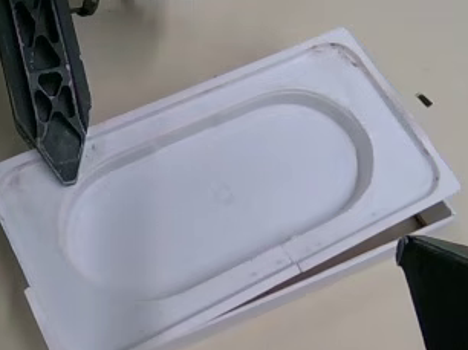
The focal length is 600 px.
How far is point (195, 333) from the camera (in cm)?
22.9
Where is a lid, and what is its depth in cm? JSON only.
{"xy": [217, 190], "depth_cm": 25.8}
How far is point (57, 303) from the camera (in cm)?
23.1
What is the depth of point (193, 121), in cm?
26.7
